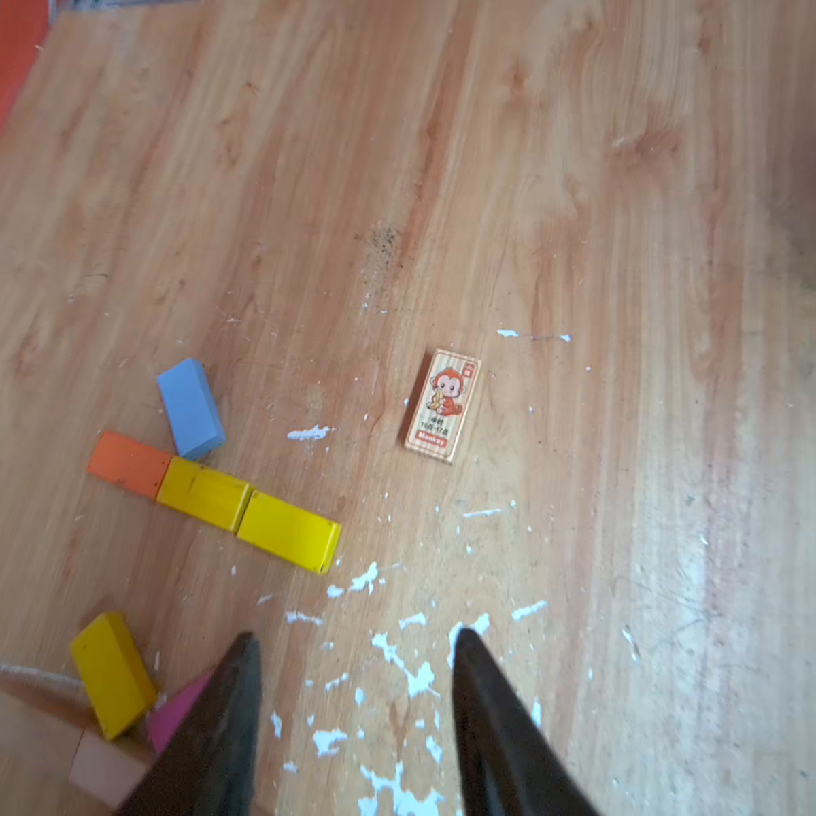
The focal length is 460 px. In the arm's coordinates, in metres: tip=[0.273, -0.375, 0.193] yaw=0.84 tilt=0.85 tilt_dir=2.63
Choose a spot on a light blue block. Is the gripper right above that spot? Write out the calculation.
Light blue block: at (186, 392)
Where the gripper would land: (432, 604)
Offset right in the image ≈ -0.159 m
Offset up in the image ≈ 0.127 m
Image right, in the arm's axes = (cos(yaw), sin(yaw)) = (cos(0.84), sin(0.84)) = (0.667, 0.745)
Image up, in the arm's axes = (-sin(yaw), cos(yaw)) = (-0.745, 0.667)
Move = offset right · image right + offset up · image up = -0.159 · (0.667, 0.745) + 0.127 · (-0.745, 0.667) = (-0.201, -0.034) m
New position = tip + move = (0.273, -0.375) + (-0.201, -0.034) = (0.072, -0.409) m
Distance to move = √((-0.201)² + (-0.034)²) = 0.204 m
Lined up (within 0.02 m)? 0.204 ≥ 0.02, so no
